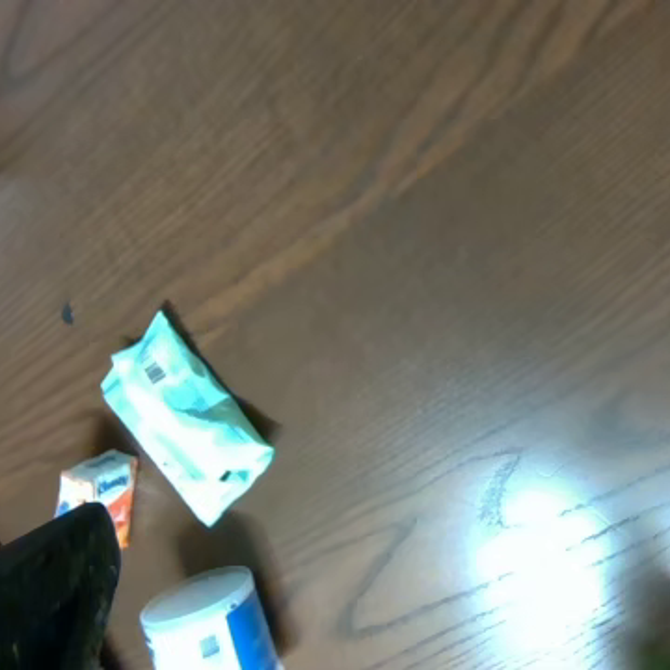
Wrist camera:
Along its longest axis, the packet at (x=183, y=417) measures 13cm.
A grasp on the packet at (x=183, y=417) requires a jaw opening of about 7cm.
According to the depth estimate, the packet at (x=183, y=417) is 41cm from the camera.
